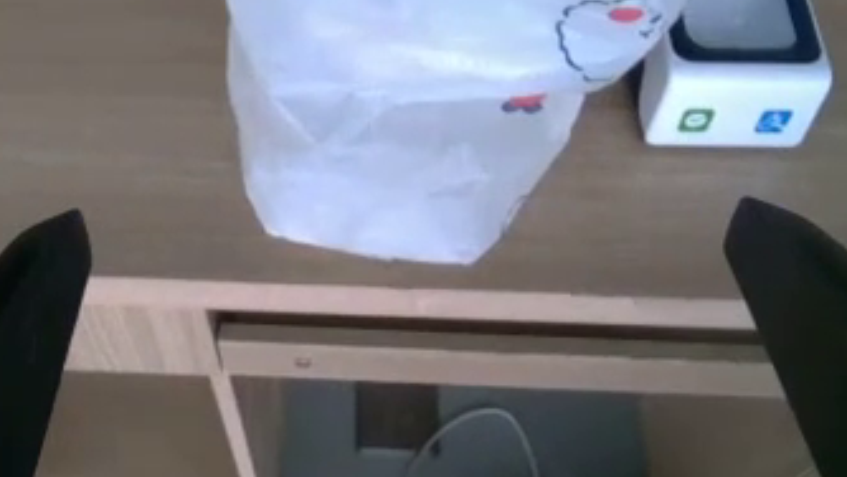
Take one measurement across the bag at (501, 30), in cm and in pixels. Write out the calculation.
True span ~ 18.5 cm
Edge pixels: (232, 30), (665, 30)
Span in the image = 665 - 232 = 433 px
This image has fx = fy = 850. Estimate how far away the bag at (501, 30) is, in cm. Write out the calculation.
Distance from the camera = focal length * true span / span in the image = 850 * 18.5 / 433 = 36.3 cm
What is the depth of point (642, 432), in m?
1.132
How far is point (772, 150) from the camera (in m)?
0.499
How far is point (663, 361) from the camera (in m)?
0.526
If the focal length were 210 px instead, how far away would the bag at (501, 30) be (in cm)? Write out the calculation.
Distance from the camera = focal length * true span / span in the image = 210 * 18.5 / 433 = 9.0 cm
